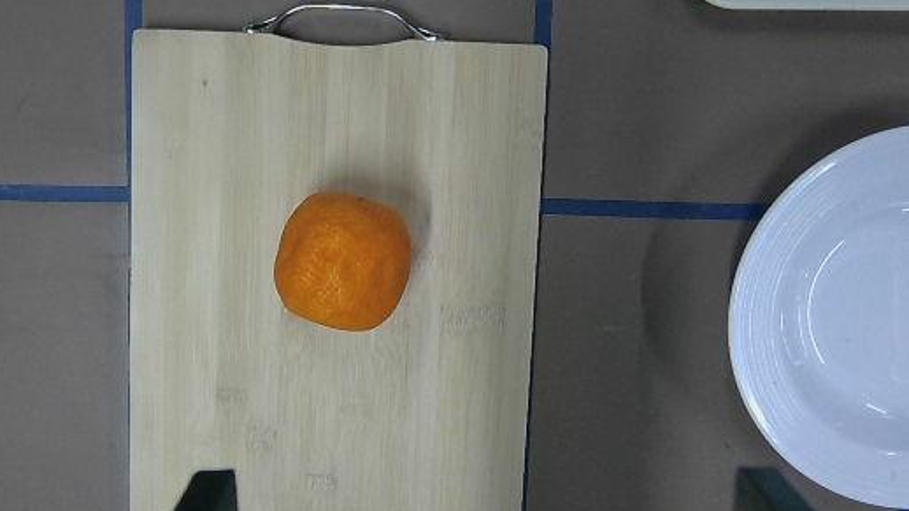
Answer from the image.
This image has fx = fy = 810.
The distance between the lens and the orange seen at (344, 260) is 414 millimetres.
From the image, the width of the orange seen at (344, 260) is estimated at 70 millimetres.
